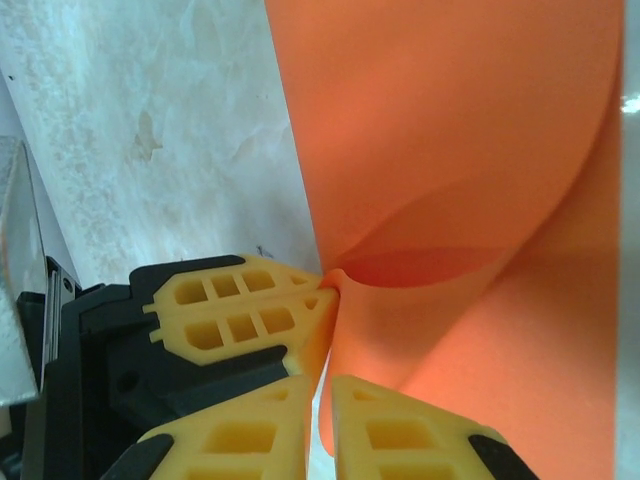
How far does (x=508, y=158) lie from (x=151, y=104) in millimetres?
208

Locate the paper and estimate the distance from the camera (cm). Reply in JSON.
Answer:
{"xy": [450, 150], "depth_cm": 9.9}

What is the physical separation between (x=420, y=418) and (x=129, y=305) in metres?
0.091

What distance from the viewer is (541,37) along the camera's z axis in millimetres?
77

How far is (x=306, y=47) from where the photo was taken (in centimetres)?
12.4

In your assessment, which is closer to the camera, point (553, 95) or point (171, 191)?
point (553, 95)

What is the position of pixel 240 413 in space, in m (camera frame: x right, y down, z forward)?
(-0.014, 0.030, 0.071)

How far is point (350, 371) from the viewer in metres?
0.137

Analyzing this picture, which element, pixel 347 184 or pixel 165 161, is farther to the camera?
pixel 165 161

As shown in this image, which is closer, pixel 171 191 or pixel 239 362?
pixel 239 362

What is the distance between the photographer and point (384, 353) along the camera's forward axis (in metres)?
0.131

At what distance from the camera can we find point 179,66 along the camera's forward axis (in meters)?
0.190

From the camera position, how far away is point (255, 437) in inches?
2.80

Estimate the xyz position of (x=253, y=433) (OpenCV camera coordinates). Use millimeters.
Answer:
(-12, 34, 71)

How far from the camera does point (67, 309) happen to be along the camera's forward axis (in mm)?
118

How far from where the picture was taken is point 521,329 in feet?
0.320

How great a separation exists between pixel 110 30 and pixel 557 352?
11.27 inches

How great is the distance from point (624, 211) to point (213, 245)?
0.188m
